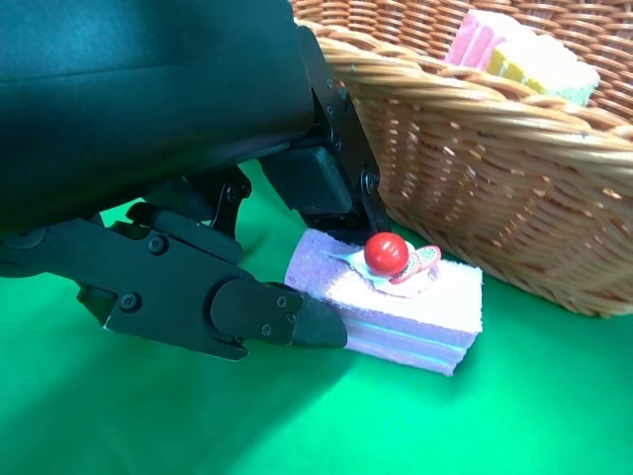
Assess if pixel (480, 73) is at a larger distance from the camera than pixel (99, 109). Yes
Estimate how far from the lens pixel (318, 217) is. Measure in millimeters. 159 mm
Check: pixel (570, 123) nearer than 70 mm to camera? No
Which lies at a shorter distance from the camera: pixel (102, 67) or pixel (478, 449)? Pixel (102, 67)
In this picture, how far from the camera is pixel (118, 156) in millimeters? 65 mm
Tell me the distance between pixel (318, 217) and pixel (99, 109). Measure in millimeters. 105 mm
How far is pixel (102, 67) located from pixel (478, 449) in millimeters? 144 mm
